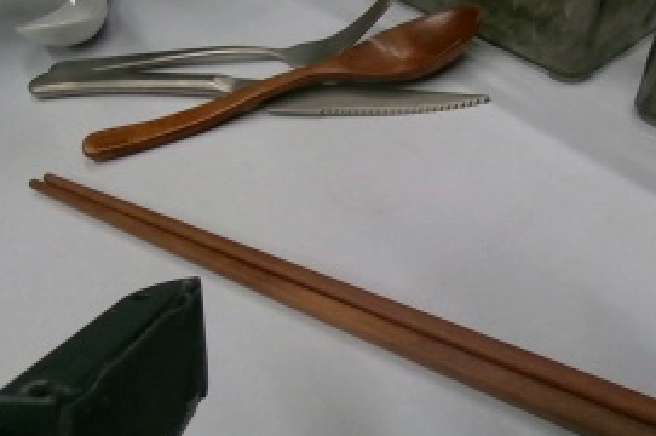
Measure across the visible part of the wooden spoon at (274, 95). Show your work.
Actual span ≈ 17.8 cm
Edges: (90, 157), (478, 27)
Span in pixels = √((478 - 90)² + (157 - 27)²) = 409 px
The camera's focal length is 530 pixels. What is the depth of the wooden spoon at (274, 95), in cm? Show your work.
Distance from the camera = focal length · actual span / span in pixels = 530 · 17.8 / 409 = 23.1 cm
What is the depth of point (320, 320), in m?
0.163
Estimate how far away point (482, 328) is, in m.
0.155
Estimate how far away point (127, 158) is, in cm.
22.9
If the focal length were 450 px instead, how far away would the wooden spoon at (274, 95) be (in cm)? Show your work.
Distance from the camera = focal length · actual span / span in pixels = 450 · 17.8 / 409 = 19.6 cm
